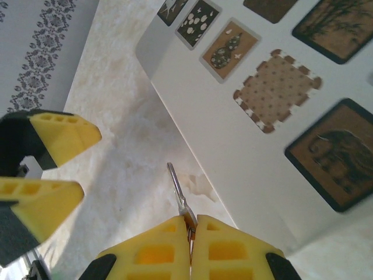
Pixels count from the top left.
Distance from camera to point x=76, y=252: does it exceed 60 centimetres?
no

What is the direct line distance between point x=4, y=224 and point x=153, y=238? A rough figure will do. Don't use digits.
eleven centimetres

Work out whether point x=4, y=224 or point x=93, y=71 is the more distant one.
point x=93, y=71

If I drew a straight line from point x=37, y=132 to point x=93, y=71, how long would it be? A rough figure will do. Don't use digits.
thirty-six centimetres

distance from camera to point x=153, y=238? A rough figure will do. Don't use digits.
seven centimetres

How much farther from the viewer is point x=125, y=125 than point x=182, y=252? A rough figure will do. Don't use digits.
thirty-two centimetres

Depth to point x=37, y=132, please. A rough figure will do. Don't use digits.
twenty-two centimetres

